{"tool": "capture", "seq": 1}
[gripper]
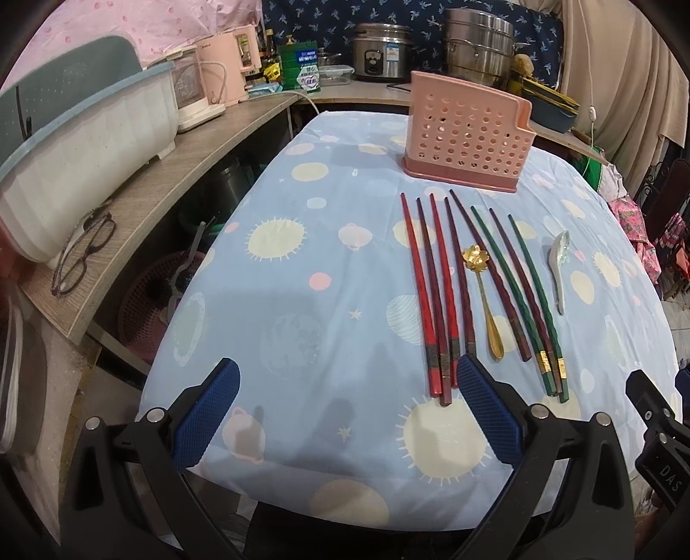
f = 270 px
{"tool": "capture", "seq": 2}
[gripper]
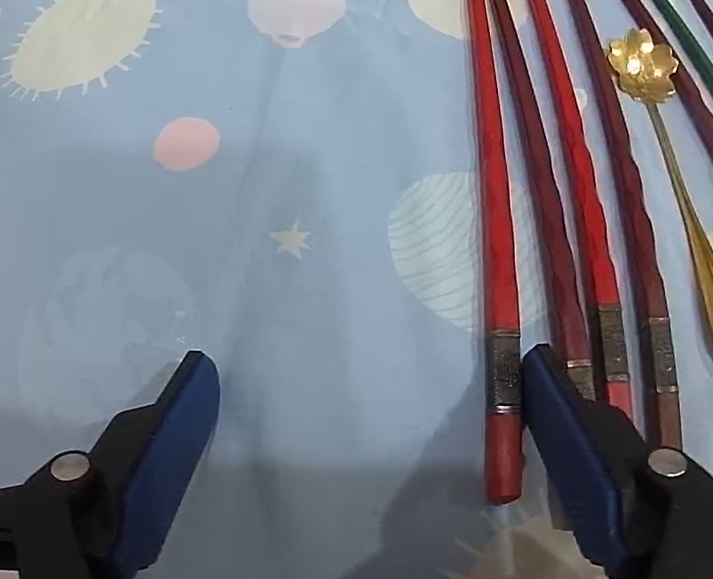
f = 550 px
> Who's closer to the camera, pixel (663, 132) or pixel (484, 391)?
pixel (484, 391)
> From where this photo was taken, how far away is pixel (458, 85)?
159 millimeters
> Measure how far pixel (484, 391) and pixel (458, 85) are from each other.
94 millimeters
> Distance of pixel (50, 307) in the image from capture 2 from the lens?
130 millimeters
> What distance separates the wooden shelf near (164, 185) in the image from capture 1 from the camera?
288 millimeters
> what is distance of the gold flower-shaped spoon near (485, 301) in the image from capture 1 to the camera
217 millimeters
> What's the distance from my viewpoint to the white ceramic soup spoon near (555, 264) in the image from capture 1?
231 millimeters
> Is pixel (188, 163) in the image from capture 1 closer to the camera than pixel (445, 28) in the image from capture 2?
no
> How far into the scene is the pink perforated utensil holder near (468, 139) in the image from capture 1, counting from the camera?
284 millimeters
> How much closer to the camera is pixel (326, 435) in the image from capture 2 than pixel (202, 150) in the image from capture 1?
238 millimeters
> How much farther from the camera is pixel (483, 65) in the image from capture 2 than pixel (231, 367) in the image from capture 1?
59 millimeters
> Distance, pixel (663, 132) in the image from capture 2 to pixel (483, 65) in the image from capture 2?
65 millimeters
